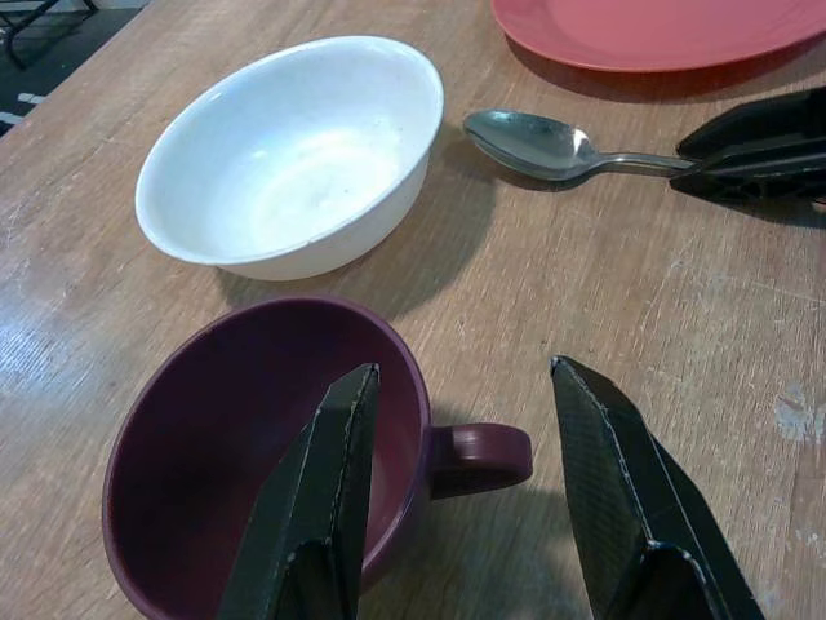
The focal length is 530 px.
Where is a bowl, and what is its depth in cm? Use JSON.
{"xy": [293, 164], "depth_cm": 29.7}
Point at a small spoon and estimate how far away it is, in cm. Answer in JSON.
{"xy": [540, 147], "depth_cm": 24.9}
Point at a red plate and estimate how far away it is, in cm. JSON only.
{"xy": [607, 35], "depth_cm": 30.0}
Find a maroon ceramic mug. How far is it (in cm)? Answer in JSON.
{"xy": [230, 367], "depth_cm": 17.6}
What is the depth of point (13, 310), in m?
0.30
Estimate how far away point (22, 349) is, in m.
0.28
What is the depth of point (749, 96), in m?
0.25
